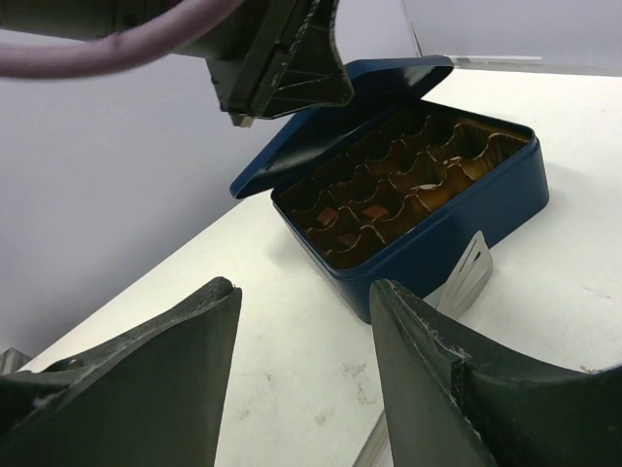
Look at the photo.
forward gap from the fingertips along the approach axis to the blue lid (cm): 22.7
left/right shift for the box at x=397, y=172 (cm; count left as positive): -7.7
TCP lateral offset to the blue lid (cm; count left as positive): -6.7
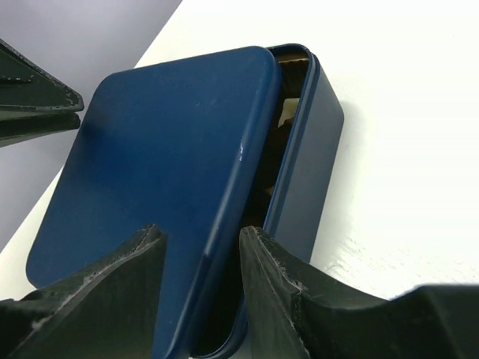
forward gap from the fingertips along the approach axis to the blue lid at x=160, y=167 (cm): 5.5
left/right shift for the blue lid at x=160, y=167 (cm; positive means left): +2.4
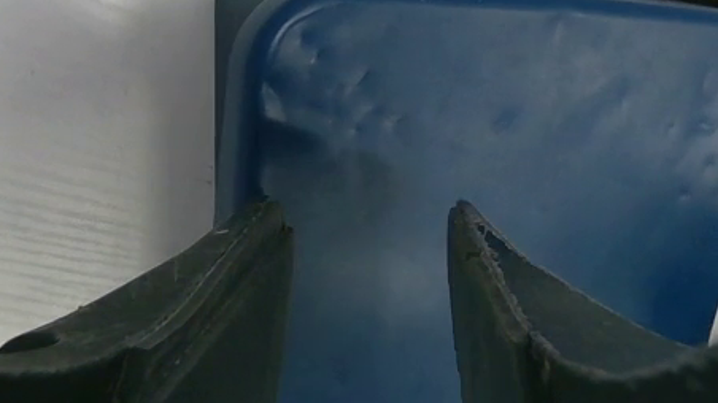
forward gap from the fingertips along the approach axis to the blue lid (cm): 3.9
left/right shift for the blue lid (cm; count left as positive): -4.9
